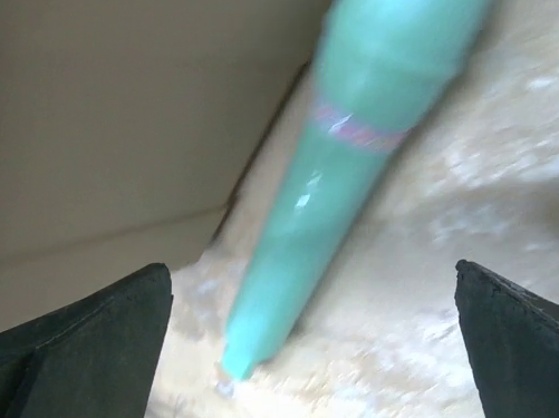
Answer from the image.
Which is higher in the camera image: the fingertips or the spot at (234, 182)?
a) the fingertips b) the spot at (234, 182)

b

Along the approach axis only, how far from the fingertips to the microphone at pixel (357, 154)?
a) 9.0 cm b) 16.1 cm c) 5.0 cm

c

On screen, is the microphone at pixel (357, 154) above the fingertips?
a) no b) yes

b

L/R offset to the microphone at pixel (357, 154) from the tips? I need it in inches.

right by 0.7 in

